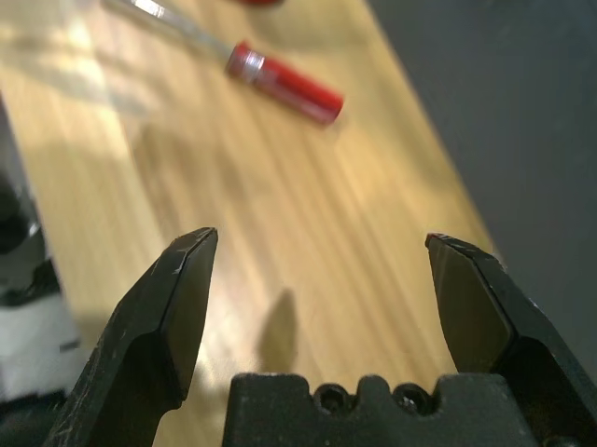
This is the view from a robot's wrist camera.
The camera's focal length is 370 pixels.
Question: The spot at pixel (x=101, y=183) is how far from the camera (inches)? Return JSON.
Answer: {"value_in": 8.0}

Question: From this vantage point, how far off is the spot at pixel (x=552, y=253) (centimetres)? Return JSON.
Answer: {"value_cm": 25.3}

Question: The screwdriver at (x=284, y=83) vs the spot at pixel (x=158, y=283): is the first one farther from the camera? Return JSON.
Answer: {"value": true}

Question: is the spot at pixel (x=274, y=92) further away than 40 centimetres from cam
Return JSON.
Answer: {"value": false}

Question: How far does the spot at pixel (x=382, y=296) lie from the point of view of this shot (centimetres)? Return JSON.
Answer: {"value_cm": 23.7}

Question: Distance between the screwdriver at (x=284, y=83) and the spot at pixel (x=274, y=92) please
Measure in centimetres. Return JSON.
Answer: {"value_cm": 1.0}

